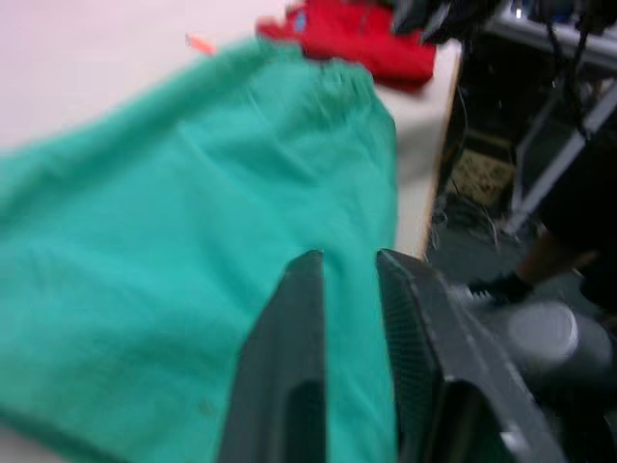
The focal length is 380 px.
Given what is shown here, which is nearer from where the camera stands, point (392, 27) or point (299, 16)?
point (392, 27)

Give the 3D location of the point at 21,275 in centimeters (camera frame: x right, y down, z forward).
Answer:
(-12.7, 2.0, 16.6)

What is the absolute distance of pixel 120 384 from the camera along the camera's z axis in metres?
0.141

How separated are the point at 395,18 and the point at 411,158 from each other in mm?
113

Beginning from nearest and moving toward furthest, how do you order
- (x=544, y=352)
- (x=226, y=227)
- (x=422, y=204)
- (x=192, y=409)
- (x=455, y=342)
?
(x=455, y=342) → (x=192, y=409) → (x=226, y=227) → (x=422, y=204) → (x=544, y=352)

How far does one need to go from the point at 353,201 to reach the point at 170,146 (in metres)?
0.126

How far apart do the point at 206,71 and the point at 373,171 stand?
14.9cm

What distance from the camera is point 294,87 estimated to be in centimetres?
31.2

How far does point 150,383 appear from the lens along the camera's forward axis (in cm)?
14.3

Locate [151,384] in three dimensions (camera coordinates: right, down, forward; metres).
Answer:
(-0.059, 0.058, 0.143)

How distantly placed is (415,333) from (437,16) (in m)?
0.295

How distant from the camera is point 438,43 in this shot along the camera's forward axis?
30.1 cm

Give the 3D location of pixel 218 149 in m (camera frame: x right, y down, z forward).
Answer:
(-0.060, -0.055, 0.254)

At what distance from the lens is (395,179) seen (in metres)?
0.283

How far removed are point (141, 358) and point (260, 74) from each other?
0.259 metres

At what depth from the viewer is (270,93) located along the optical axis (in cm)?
30.8

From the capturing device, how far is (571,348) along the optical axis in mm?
383

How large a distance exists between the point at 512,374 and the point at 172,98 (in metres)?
0.267

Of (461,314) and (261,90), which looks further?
(261,90)

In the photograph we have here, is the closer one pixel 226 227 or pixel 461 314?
pixel 461 314

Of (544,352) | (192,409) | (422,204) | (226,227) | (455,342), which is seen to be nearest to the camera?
(455,342)

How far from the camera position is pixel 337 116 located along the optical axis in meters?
0.310

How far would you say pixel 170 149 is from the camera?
0.247 meters
